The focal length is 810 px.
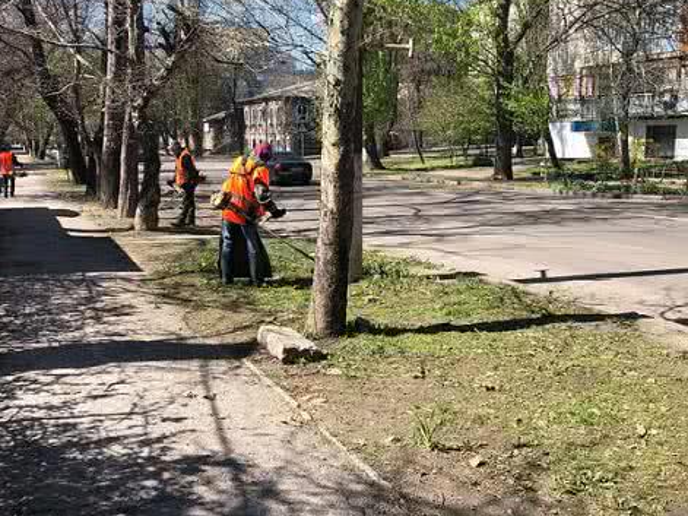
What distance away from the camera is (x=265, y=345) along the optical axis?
6.60 meters

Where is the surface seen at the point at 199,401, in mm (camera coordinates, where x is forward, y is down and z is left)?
(5335, 936, 946)

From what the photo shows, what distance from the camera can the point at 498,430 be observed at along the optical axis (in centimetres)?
467

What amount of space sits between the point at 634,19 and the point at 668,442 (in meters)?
29.7

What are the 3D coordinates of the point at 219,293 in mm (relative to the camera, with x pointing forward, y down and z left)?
(8916, 384, 1362)

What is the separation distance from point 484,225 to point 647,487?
13.4 meters

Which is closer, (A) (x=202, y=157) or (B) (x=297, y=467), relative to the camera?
(B) (x=297, y=467)

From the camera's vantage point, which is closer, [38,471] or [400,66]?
[38,471]

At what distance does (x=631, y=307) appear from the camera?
8.18 m

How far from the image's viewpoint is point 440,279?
9.59 metres

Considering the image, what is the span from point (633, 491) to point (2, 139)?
56.6m

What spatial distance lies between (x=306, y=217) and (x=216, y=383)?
14.2m

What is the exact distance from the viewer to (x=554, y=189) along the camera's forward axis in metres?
27.3

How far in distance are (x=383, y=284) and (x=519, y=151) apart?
49374 millimetres

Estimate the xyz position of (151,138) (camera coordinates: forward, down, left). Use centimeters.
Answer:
(1527, -226, 363)

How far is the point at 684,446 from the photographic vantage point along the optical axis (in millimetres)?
4325

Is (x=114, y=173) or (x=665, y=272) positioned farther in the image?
(x=114, y=173)

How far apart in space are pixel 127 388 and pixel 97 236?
9667mm

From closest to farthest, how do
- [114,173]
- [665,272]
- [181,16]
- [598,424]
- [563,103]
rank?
[598,424] < [665,272] < [181,16] < [114,173] < [563,103]

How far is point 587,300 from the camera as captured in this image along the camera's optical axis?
854 centimetres

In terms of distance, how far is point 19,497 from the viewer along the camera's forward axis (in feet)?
12.9

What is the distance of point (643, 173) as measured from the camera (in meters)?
30.8

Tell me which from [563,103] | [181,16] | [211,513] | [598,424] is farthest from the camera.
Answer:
[563,103]
